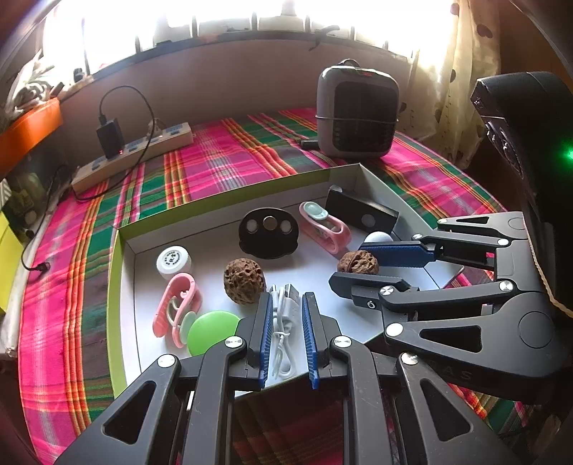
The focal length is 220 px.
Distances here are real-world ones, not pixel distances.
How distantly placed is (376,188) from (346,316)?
0.13 meters

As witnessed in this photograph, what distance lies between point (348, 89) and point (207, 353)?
0.29 m

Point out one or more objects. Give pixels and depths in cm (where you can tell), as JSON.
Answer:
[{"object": "coiled white USB cable", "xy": [283, 315]}, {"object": "green round lid", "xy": [211, 331], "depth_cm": 10.3}]

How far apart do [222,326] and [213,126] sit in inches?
16.97

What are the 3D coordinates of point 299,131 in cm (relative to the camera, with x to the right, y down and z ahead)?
(2.5, -20.7, 36.9)

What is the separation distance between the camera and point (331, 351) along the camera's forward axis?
0.08 m

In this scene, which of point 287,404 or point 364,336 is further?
point 364,336

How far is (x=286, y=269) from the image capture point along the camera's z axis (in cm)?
16.8

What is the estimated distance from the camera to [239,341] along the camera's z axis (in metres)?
0.08

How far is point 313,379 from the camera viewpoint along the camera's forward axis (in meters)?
0.07

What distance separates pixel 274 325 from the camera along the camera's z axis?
0.12 metres

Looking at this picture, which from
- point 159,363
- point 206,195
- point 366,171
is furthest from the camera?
point 206,195

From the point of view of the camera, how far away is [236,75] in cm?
39.5

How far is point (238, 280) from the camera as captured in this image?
13.2 centimetres

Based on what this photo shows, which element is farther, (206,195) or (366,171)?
(206,195)

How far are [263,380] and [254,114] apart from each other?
525 millimetres

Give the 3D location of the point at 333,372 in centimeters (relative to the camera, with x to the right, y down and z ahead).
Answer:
(1.7, 4.6, 6.8)

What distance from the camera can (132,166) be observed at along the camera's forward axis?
0.30 metres
